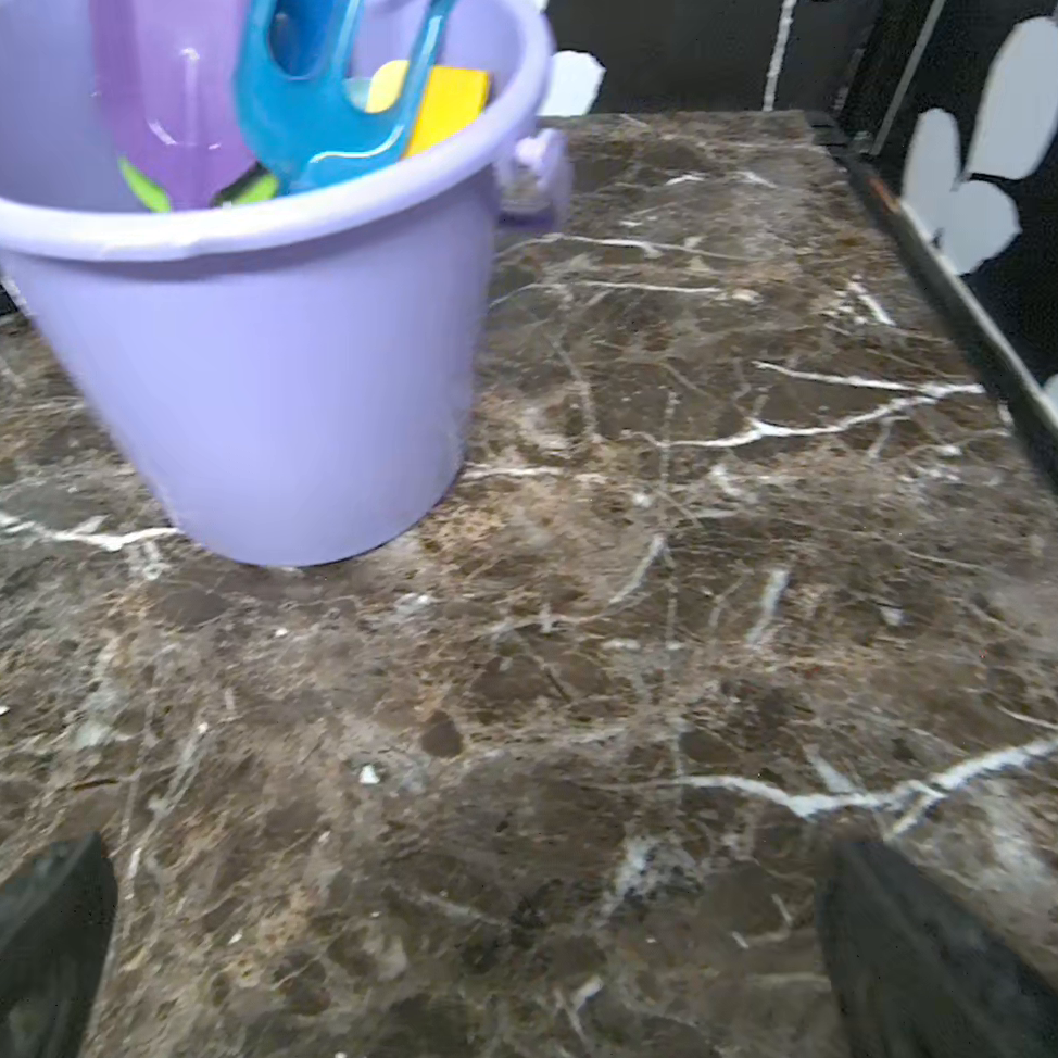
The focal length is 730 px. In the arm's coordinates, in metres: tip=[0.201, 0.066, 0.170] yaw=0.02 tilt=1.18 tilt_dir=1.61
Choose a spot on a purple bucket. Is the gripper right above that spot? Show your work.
Purple bucket: at (281, 368)
Going straight down, the gripper lands at: (479, 1021)
Error right in the picture ≈ -0.056 m
Error up in the picture ≈ 0.137 m
Picture right, in the arm's axes = (cos(yaw), sin(yaw)) = (cos(0.02), sin(0.02)) = (1.000, 0.020)
Picture up, in the arm's axes = (-sin(yaw), cos(yaw)) = (-0.020, 1.000)
Move = error right × picture right + error up × picture up = -0.056 × (1.000, 0.020) + 0.137 × (-0.020, 1.000) = (-0.059, 0.136) m
Target = tip + move = (0.201, 0.066) + (-0.059, 0.136) = (0.142, 0.202) m
Distance to move = √((-0.059)² + 0.136²) = 0.148 m
Lined up (within 0.02 m)? 0.148 ≥ 0.02, so no
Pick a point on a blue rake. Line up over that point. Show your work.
Blue rake: at (303, 73)
Going straight down, the gripper lands at: (479, 1021)
Error right in the picture ≈ -0.068 m
Error up in the picture ≈ 0.286 m
Picture right, in the arm's axes = (cos(yaw), sin(yaw)) = (cos(0.02), sin(0.02)) = (1.000, 0.020)
Picture up, in the arm's axes = (-sin(yaw), cos(yaw)) = (-0.020, 1.000)
Move = error right × picture right + error up × picture up = -0.068 × (1.000, 0.020) + 0.286 × (-0.020, 1.000) = (-0.074, 0.285) m
Target = tip + move = (0.201, 0.066) + (-0.074, 0.285) = (0.127, 0.351) m
Distance to move = √((-0.074)² + 0.285²) = 0.294 m
Lined up already (within 0.02 m)? 0.294 ≥ 0.02, so no
